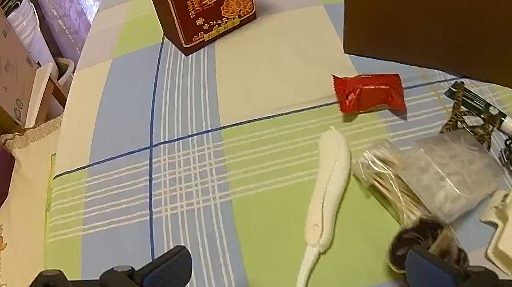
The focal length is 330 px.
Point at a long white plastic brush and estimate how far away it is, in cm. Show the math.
Pixel: (327, 192)
Edge pixels: (305, 231), (333, 236)
Apparent size = √((333 - 305)² + (236 - 231)²) = 28 px
Physical size ≈ 2.0 cm
Depth = focal length × physical size / apparent size = 330 × 2.0 / 28 = 23.6 cm
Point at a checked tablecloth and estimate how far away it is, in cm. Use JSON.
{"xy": [263, 64], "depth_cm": 34.2}
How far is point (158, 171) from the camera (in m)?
0.278
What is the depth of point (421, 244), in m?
0.195
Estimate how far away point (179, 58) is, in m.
0.358
